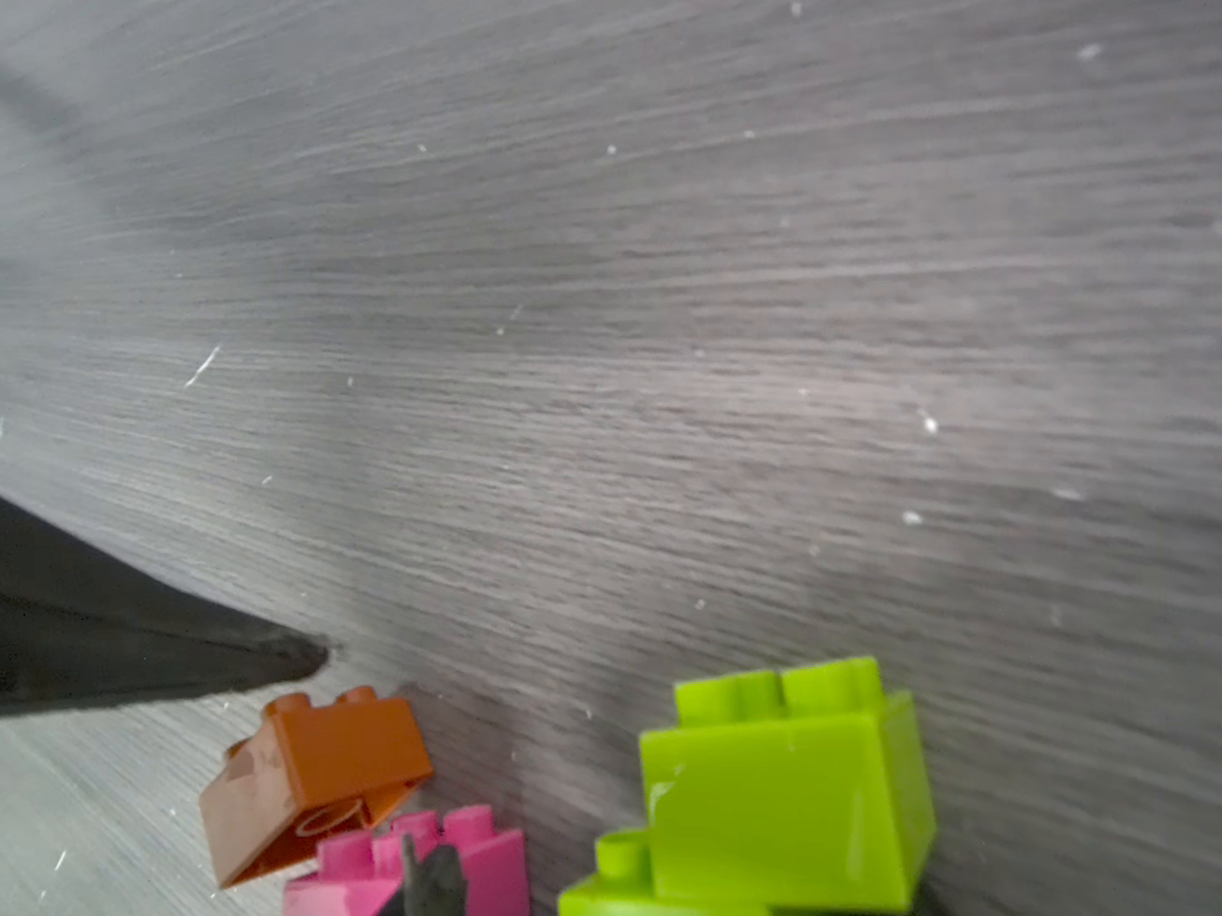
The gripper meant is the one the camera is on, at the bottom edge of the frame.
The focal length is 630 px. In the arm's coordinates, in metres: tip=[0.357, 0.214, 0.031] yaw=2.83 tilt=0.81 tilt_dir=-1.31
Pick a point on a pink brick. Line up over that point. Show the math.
Pink brick: at (337, 899)
Spot straight below the gripper: (689, 874)
Gap right in the image ≈ -0.062 m
Gap up in the image ≈ -0.009 m
Image right, in the arm's axes = (cos(yaw), sin(yaw)) = (cos(2.83), sin(2.83)) = (-0.952, 0.307)
Image up, in the arm's axes = (-sin(yaw), cos(yaw)) = (-0.307, -0.952)
Move = gap right * image right + gap up * image up = -0.062 * (-0.952, 0.307) + (-0.009) * (-0.307, -0.952) = (0.062, -0.010) m
Goal = tip + move = (0.357, 0.214) + (0.062, -0.010) = (0.419, 0.204) m
Distance to move = sqrt(0.062^2 + (-0.010)^2) = 0.063 m
Lined up before moving (within 0.02 m)? 0.063 >= 0.02, so no
